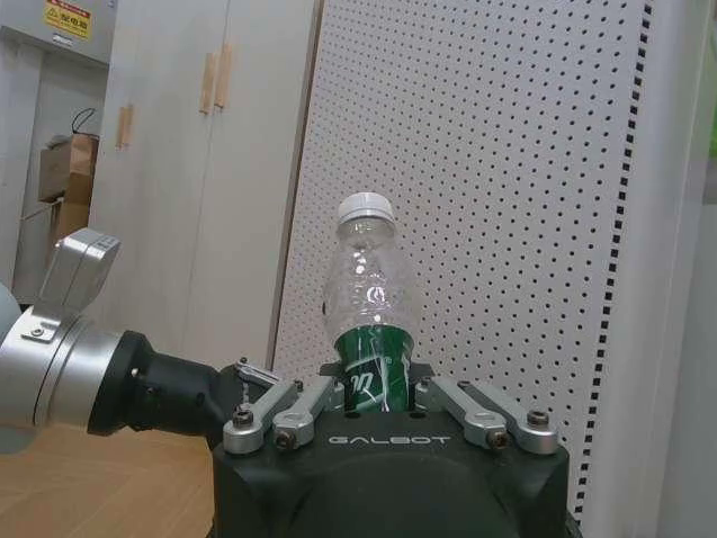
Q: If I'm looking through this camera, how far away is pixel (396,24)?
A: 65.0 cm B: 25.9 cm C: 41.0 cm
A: A
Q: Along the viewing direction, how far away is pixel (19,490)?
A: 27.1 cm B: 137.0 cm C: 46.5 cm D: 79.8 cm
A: D
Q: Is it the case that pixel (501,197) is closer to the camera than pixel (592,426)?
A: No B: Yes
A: A
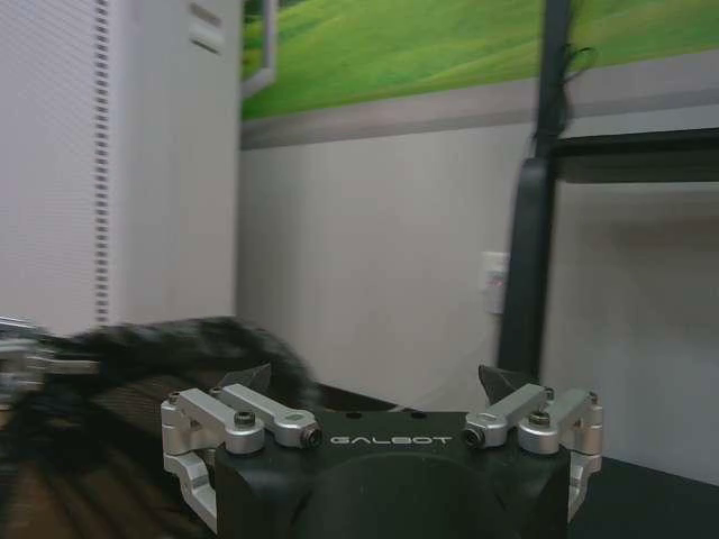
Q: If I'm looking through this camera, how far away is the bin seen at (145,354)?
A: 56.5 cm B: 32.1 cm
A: B
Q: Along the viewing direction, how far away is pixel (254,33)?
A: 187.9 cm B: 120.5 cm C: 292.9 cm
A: B
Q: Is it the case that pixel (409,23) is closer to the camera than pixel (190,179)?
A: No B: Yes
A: A
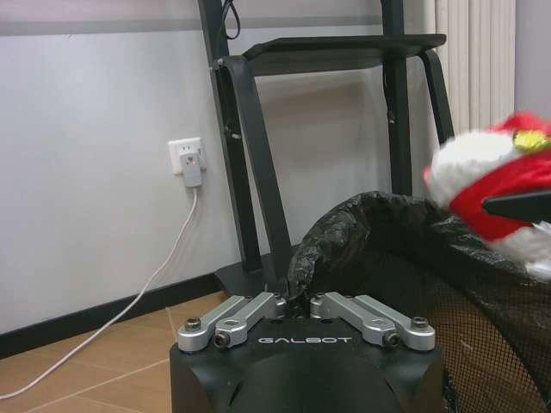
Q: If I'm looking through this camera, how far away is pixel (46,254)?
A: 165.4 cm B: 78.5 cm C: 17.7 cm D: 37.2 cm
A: B
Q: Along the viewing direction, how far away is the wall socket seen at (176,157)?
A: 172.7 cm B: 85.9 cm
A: B
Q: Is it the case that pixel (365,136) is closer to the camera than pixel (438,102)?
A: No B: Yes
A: A
